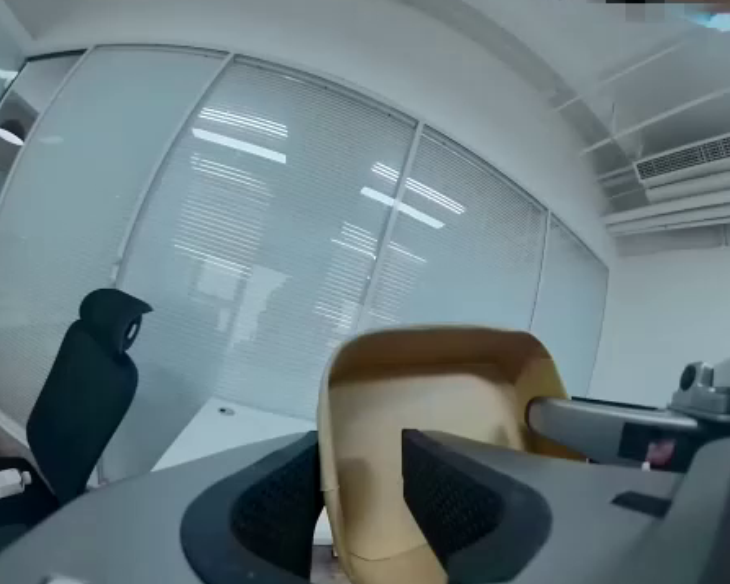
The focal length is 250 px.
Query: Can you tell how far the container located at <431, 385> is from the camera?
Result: 0.133 m.
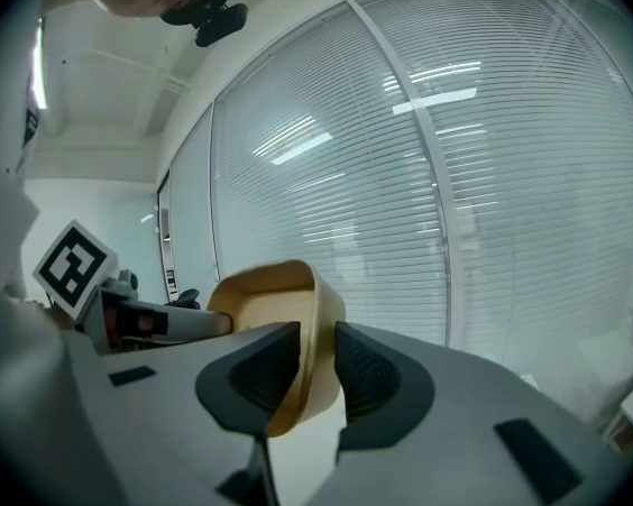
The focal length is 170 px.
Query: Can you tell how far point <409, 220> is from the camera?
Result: 0.397 m.
